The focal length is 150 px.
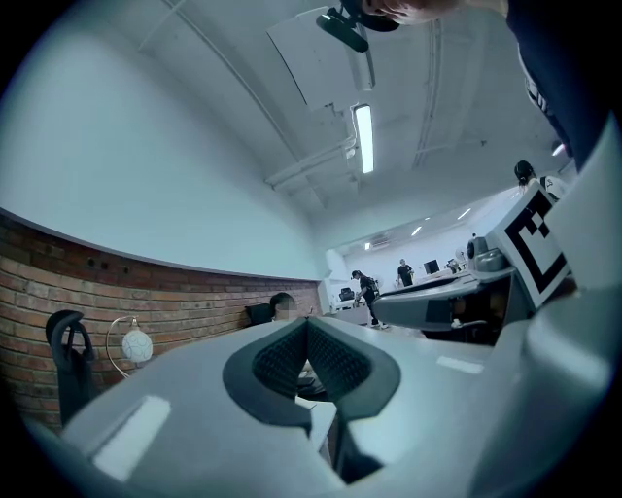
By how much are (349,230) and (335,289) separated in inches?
97.10

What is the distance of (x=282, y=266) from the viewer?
1769mm

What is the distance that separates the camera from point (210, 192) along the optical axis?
1000mm

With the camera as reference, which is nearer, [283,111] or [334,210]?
[283,111]

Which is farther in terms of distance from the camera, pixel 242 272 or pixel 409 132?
pixel 409 132

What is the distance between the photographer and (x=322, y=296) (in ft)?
10.11

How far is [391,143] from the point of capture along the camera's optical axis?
224.2 centimetres

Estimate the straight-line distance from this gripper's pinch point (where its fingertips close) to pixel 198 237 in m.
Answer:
1.01

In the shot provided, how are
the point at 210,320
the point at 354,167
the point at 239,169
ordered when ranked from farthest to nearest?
the point at 354,167 > the point at 239,169 > the point at 210,320

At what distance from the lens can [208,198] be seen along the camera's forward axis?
97.4 centimetres

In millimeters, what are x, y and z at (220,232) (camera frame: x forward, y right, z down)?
(1016, -650, -96)

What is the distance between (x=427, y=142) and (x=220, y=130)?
11.827 ft

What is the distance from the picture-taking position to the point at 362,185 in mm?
3379

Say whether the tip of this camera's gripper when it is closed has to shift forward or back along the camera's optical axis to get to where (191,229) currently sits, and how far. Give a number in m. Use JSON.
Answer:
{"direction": "forward", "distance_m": 0.681}

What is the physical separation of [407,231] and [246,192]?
680.4 centimetres

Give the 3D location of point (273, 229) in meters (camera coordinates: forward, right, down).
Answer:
(1.847, -0.416, -0.214)

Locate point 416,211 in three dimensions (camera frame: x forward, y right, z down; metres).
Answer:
(2.816, 2.507, -0.775)

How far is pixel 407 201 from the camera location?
292.0cm

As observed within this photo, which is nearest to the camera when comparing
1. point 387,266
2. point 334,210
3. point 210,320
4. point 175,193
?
point 175,193

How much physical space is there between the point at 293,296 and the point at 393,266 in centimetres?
556.4

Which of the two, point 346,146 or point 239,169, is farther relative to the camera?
point 346,146

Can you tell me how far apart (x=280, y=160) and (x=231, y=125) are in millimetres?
856

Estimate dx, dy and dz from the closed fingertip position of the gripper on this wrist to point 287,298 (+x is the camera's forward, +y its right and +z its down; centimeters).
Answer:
(111.7, -17.1, 40.5)

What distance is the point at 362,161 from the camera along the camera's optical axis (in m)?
2.02

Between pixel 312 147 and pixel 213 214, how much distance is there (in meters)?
1.93

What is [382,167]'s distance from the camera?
290.2 centimetres

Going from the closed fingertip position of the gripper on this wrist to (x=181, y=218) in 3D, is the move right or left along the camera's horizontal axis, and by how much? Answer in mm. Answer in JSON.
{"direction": "left", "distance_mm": 772}
